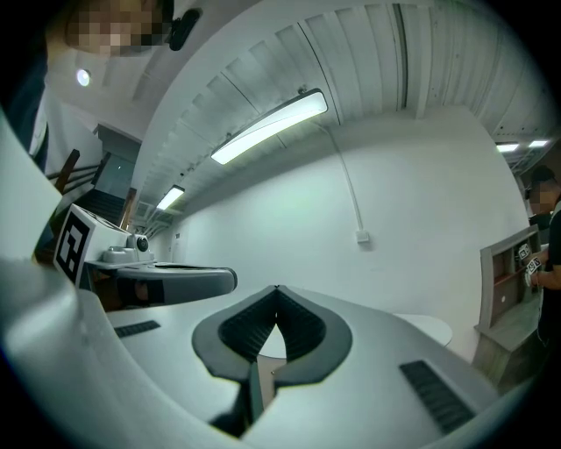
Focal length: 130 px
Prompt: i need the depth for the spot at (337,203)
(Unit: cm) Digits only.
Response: 109.7

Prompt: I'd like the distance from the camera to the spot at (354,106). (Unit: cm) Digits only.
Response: 101.1

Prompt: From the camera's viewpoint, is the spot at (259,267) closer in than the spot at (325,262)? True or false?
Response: False.

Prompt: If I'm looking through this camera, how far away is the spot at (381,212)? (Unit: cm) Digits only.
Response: 88.3

